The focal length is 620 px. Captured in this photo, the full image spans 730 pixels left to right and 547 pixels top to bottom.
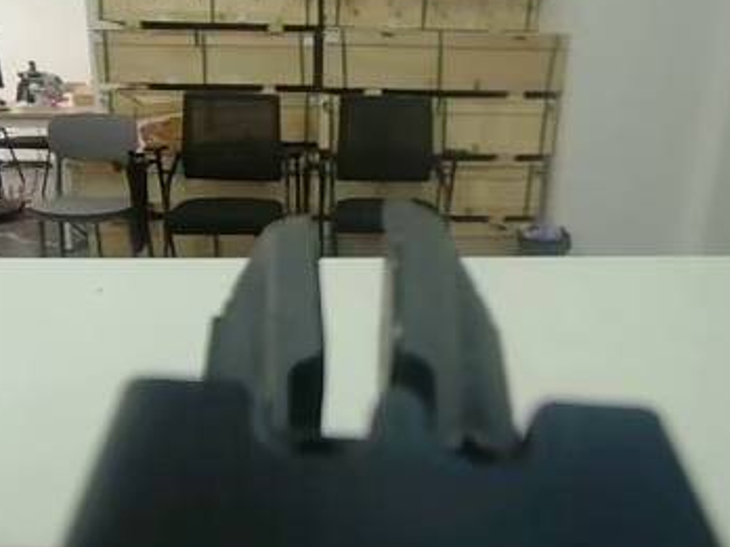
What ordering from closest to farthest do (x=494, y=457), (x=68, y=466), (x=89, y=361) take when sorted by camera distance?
(x=494, y=457), (x=68, y=466), (x=89, y=361)

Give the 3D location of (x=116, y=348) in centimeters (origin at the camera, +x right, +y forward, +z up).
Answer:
(-18.2, 44.8, -5.5)

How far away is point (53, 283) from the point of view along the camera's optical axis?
22.84 inches

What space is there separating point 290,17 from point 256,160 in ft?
2.518

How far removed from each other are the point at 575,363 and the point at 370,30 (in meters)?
2.756

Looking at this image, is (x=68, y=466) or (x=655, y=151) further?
(x=655, y=151)

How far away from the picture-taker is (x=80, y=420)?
0.356m

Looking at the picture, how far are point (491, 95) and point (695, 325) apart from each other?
2.562 m

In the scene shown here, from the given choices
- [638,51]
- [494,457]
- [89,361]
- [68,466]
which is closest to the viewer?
[494,457]

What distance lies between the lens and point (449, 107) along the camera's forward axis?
9.607 feet

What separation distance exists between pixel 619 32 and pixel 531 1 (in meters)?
0.553

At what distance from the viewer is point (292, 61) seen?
296.9cm

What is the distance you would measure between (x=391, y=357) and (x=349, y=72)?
3.051 m

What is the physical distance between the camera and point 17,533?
26.6 cm

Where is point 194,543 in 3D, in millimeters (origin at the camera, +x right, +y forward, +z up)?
(-13, 47, -21)

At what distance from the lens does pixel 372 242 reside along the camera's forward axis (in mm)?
2661

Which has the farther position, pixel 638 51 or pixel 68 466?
pixel 638 51

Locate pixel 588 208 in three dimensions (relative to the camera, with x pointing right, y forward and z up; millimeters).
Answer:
(1000, 2798, 291)

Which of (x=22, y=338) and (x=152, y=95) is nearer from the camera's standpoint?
(x=22, y=338)

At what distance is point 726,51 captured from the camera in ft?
7.887

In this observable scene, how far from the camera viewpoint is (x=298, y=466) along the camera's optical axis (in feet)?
0.176

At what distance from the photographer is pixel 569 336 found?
494 millimetres

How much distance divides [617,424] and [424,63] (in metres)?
3.031
